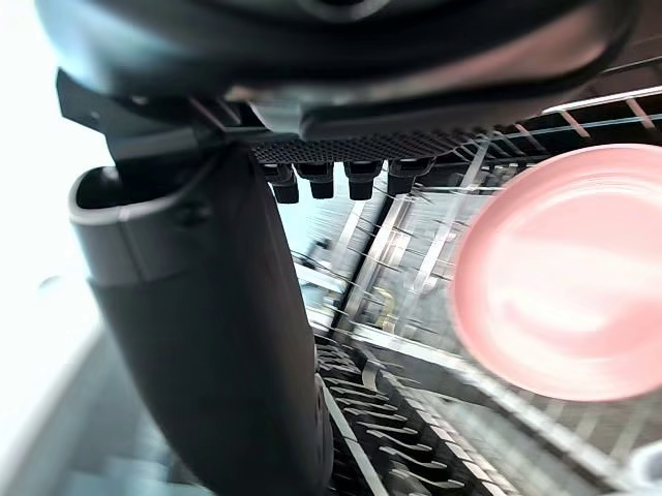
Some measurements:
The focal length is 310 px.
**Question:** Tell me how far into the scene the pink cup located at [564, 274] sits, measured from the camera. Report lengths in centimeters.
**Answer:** 26.6 centimeters.

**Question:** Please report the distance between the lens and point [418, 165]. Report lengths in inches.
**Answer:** 4.3 inches.

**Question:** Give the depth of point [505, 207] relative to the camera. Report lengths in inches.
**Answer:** 11.4 inches.

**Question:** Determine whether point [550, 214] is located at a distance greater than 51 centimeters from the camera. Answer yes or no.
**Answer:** No.

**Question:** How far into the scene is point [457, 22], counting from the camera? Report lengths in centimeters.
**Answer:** 4.2 centimeters.

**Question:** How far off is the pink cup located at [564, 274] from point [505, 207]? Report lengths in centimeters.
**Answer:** 7.5 centimeters.

